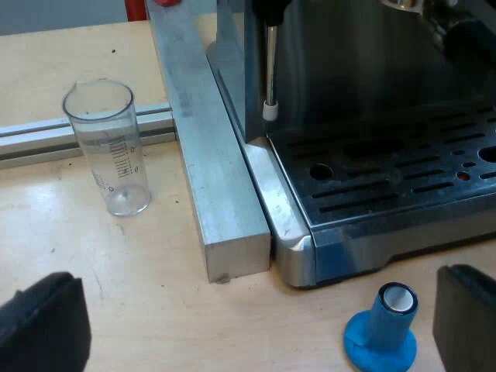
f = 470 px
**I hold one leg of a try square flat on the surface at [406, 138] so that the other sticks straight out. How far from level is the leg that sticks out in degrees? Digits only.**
89

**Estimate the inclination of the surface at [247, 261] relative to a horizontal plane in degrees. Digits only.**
90

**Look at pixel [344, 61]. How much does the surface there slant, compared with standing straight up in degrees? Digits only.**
1

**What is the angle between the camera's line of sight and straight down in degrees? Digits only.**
44

